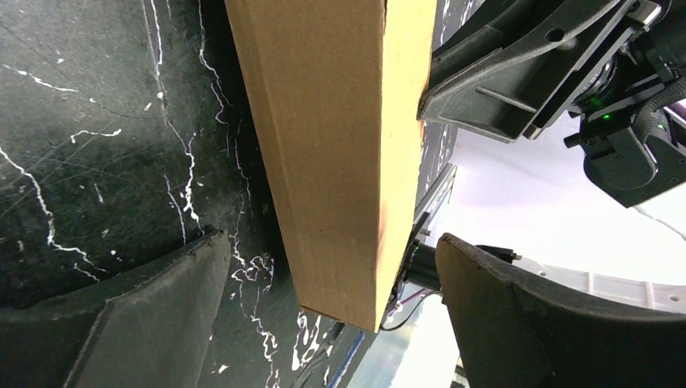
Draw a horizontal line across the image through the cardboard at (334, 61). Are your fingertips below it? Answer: yes
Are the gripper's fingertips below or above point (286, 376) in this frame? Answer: above
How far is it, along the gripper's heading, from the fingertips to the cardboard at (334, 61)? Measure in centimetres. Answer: around 1.4 cm
